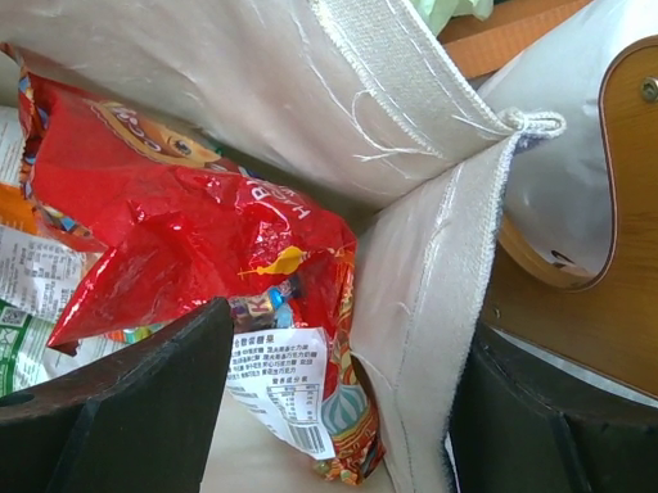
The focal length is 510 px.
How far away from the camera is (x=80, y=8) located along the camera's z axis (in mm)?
230

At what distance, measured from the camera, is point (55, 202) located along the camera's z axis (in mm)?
177

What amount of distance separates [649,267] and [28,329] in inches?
11.27

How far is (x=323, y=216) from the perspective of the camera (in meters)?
0.20

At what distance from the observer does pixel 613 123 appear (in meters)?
0.14

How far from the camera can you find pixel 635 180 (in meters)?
0.14

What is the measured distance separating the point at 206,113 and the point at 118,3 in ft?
0.22

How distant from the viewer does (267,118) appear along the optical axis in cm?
23.0

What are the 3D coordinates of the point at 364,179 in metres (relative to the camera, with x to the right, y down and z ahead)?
(0.014, -0.026, 0.196)

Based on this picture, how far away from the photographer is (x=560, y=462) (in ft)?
0.20

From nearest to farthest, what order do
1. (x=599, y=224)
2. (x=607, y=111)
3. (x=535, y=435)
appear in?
(x=535, y=435) → (x=607, y=111) → (x=599, y=224)

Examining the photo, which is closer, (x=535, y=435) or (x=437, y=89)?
(x=535, y=435)

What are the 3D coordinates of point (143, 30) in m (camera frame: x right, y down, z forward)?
(-0.085, -0.099, 0.233)

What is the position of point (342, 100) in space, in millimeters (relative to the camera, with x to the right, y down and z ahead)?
(4, -46, 159)

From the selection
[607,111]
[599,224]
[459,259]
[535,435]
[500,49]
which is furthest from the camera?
[500,49]

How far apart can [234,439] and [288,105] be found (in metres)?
0.17

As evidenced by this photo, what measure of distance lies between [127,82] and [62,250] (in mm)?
99

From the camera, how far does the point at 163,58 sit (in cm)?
24.8

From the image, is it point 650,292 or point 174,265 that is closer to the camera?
point 650,292

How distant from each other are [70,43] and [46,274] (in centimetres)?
12.0

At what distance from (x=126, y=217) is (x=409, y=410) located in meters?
0.11

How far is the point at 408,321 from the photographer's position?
13.5cm

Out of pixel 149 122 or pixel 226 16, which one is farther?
pixel 149 122
